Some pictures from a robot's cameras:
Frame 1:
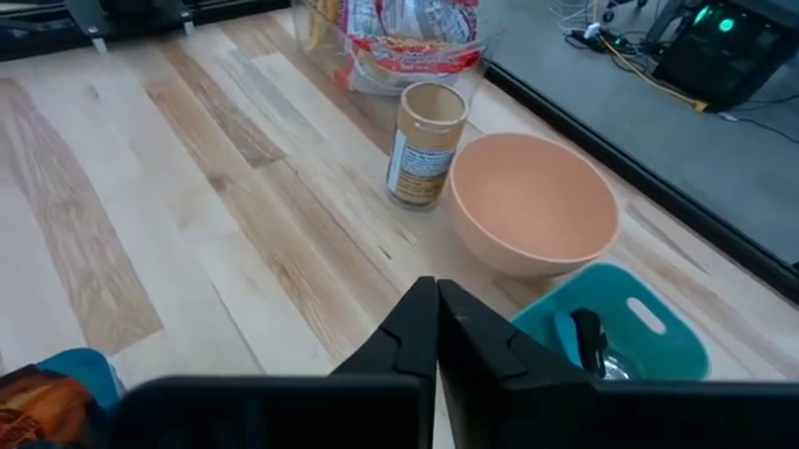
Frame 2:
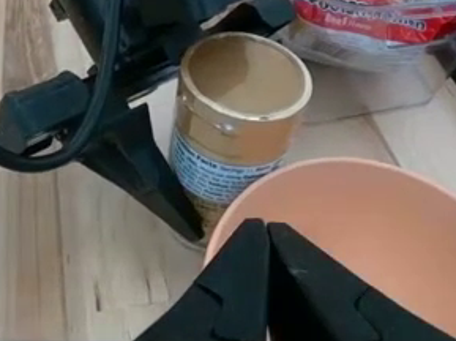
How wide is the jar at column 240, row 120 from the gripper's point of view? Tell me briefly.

Something like 5.2 cm.

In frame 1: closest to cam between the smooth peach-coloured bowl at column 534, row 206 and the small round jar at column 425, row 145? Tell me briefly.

The small round jar.

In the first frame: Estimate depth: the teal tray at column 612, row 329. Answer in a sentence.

It's 34.4 cm away.

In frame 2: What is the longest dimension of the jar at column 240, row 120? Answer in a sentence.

It's 8.6 cm long.

